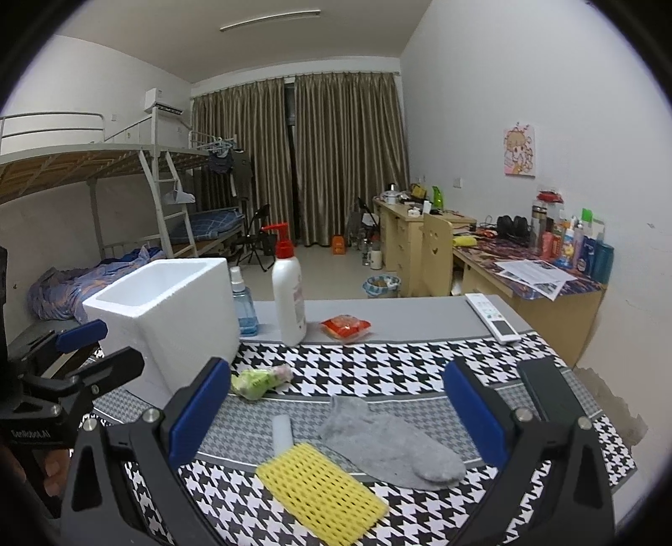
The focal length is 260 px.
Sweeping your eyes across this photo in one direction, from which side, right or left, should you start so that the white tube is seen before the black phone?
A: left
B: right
A

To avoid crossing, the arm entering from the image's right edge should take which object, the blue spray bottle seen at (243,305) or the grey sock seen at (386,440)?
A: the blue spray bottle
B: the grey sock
B

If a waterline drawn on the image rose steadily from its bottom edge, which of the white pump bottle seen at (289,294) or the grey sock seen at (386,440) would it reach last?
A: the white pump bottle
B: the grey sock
A

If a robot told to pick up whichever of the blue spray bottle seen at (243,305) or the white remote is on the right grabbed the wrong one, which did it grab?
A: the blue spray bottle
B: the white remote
A

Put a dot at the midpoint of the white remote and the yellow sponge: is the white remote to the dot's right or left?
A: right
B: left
A

